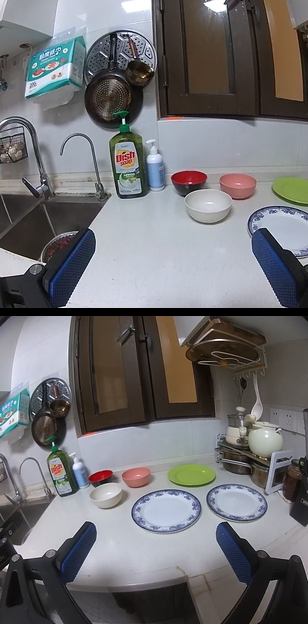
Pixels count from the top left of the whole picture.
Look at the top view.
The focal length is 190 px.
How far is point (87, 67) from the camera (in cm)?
58.2
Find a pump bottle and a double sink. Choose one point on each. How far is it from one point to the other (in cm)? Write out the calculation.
Pump bottle: at (155, 168), depth ≈ 65.0 cm
Double sink: at (21, 215), depth ≈ 54.8 cm
Difference in the image plane ≈ 55.8 cm
Depth difference = 65.0 - 54.8 = 10.2 cm
Straight-line distance = sqrt(difference in the image plane^2 + depth difference^2) = sqrt(55.8^2 + 10.2^2) = 56.7 cm
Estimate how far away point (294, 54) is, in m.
0.59
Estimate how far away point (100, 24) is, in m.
0.52
